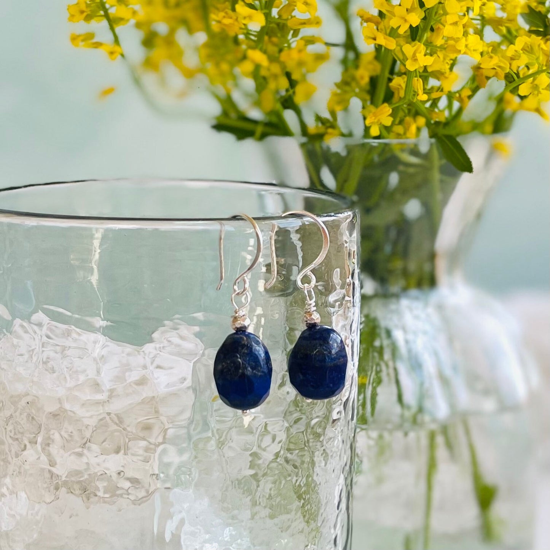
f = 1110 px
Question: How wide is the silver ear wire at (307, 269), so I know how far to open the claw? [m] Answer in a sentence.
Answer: It's about 0.01m across.

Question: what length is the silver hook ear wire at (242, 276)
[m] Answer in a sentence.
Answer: I'd guess 0.02m.

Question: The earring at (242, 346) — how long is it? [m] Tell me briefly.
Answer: 0.03m or so.

